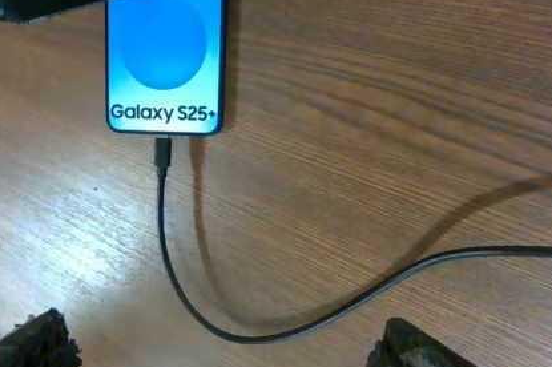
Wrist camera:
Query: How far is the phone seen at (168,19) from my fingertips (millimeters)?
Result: Approximately 221 millimeters
